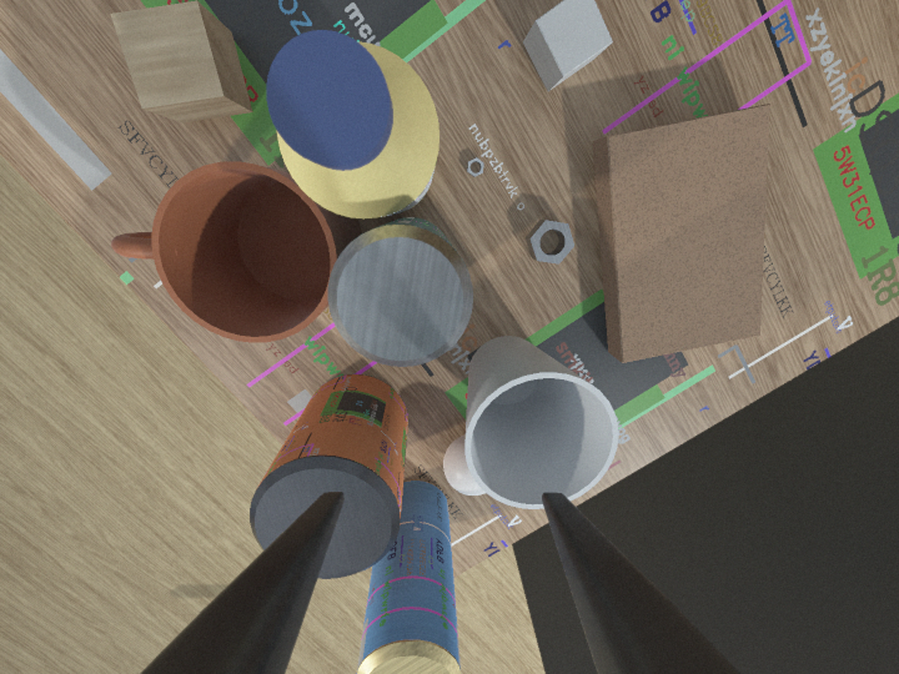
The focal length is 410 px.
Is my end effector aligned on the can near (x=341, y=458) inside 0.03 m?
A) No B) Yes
A) No

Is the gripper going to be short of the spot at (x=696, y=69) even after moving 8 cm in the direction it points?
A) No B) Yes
B) Yes

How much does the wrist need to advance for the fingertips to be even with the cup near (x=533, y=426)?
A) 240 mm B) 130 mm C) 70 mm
B) 130 mm

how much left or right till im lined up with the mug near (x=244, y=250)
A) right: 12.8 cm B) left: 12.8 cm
B) left: 12.8 cm

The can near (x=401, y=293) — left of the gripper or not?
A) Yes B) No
A) Yes

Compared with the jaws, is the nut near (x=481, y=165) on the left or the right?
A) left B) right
B) right

